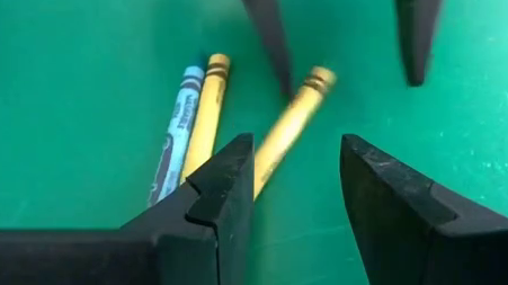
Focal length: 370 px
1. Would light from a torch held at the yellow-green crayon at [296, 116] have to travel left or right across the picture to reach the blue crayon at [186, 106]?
Left
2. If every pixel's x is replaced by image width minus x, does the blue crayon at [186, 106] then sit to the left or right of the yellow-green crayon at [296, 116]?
Right
